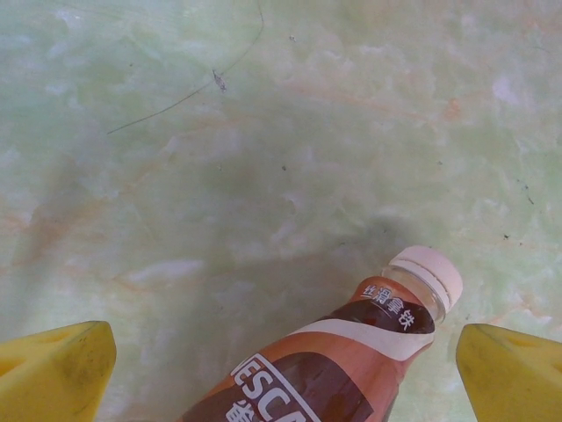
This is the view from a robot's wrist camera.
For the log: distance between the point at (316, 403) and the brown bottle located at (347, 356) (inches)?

0.8 inches

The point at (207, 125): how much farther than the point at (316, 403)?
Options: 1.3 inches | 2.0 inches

2.0 inches

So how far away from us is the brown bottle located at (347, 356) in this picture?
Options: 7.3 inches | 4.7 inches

4.7 inches

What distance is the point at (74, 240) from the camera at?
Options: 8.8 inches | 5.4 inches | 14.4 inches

5.4 inches

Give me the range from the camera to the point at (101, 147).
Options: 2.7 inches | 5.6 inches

5.6 inches

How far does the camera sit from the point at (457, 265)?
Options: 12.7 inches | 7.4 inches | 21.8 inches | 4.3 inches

7.4 inches

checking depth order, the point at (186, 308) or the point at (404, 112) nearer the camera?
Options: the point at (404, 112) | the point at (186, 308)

the point at (186, 308)

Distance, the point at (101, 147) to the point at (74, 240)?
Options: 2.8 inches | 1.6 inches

1.6 inches

